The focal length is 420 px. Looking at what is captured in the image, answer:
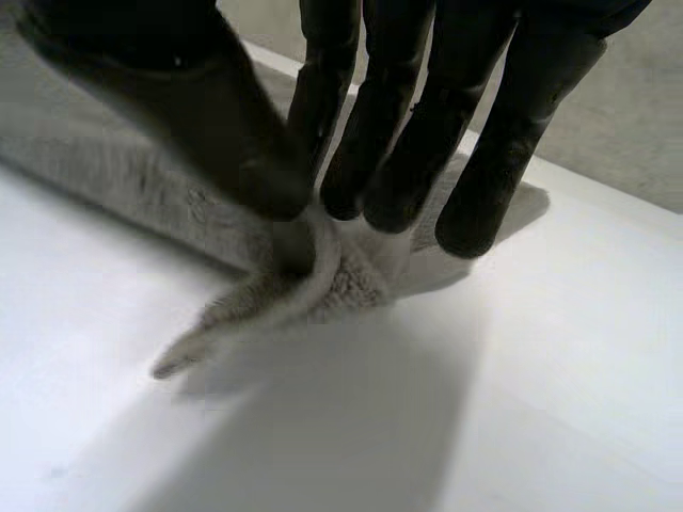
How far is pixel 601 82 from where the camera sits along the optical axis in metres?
0.560

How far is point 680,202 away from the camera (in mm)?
566

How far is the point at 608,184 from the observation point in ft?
1.956

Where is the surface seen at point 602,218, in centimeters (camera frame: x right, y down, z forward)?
(29.2, -3.8, 46.0)

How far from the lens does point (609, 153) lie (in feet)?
1.917

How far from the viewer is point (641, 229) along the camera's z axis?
467mm

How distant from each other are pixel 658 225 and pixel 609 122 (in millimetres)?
168

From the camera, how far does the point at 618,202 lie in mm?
524

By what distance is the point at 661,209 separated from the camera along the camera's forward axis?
1.801ft

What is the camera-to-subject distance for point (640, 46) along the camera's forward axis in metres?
0.529

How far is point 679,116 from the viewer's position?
21.05 inches

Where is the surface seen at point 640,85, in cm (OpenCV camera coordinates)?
(39.5, -21.7, 54.2)

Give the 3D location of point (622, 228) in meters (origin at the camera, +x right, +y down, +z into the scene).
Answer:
(0.310, -0.026, 0.454)
